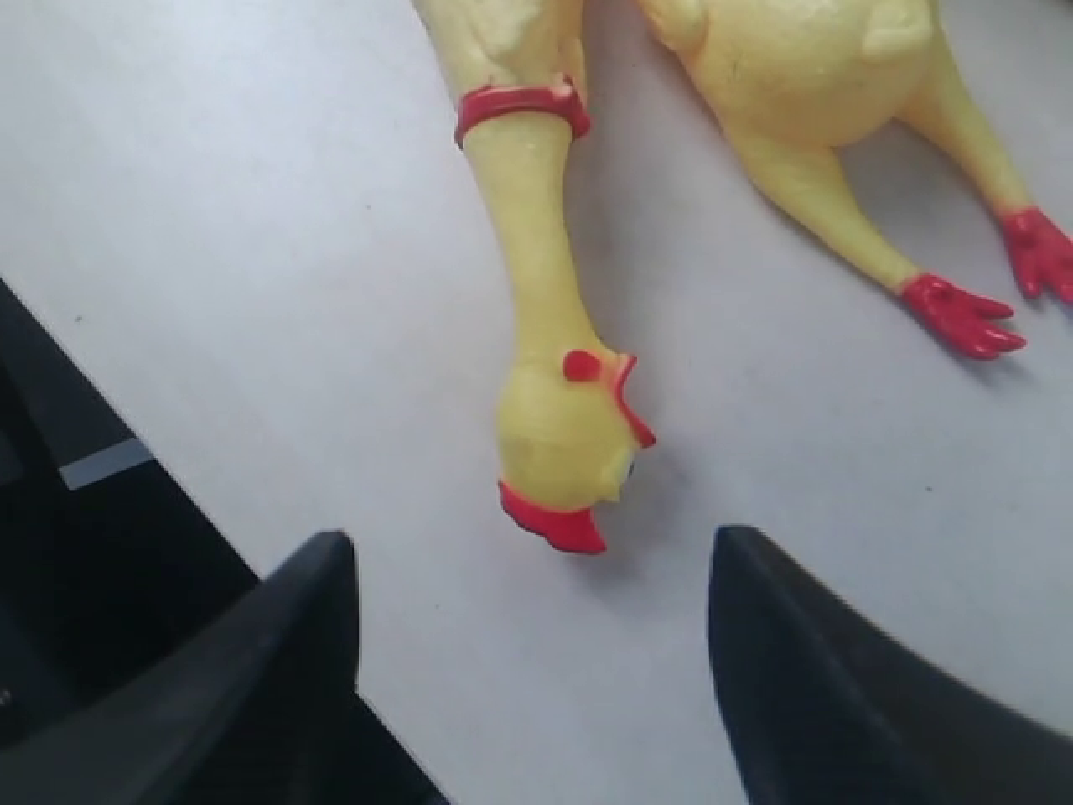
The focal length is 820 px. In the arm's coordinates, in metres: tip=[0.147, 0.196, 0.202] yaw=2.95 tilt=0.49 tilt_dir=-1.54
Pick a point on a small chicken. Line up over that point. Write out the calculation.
Small chicken: at (798, 76)
Where the gripper would land: (578, 515)
Gap right in the picture ≈ 0.075 m
Gap up in the picture ≈ 0.154 m
Picture right, in the arm's axes = (cos(yaw), sin(yaw)) = (cos(2.95), sin(2.95)) = (-0.982, 0.190)
Picture up, in the arm's axes = (-sin(yaw), cos(yaw)) = (-0.190, -0.982)
Move = gap right × picture right + gap up × picture up = 0.075 × (-0.982, 0.190) + 0.154 × (-0.190, -0.982) = (-0.103, -0.137) m
Target = tip + move = (0.147, 0.196) + (-0.103, -0.137) = (0.044, 0.059) m
Length of the move = √((-0.103)² + (-0.137)²) = 0.171 m
Lined up before the move (within 0.02 m)? 0.171 ≥ 0.02, so no
